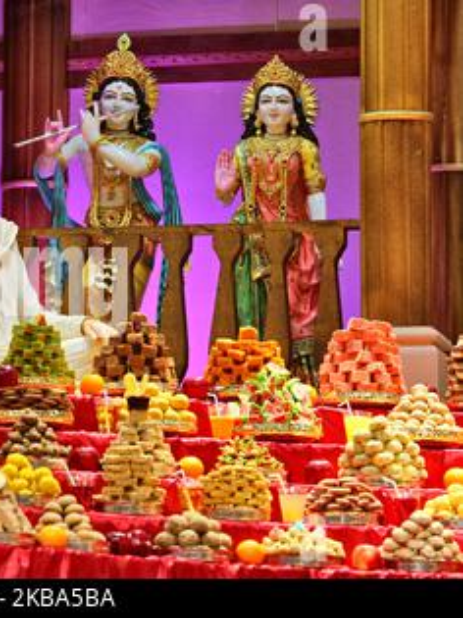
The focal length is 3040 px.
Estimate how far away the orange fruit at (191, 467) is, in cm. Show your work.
Edges: (179, 466), (204, 466)
True size ≈ 8.6 cm
Size in pixels = 204 - 179 = 25 px
Distance from the camera = focal length * true size / size in pixels = 3040 * 8.6 / 25 = 1045.8 cm
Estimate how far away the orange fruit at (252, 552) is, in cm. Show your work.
Edges: (234, 552), (266, 552)
True size ≈ 9.5 cm
Size in pixels = 266 - 234 = 32 px
Distance from the camera = focal length * true size / size in pixels = 3040 * 9.5 / 32 = 902.5 cm
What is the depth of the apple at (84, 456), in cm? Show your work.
Edges: (68, 457), (101, 457)
True size ≈ 11.1 cm
Size in pixels = 101 - 68 = 33 px
Distance from the camera = focal length * true size / size in pixels = 3040 * 11.1 / 33 = 1022.5 cm
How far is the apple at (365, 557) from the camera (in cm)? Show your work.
Edges: (350, 557), (380, 557)
True size ≈ 9.2 cm
Size in pixels = 380 - 350 = 30 px
Distance from the camera = focal length * true size / size in pixels = 3040 * 9.2 / 30 = 932.3 cm
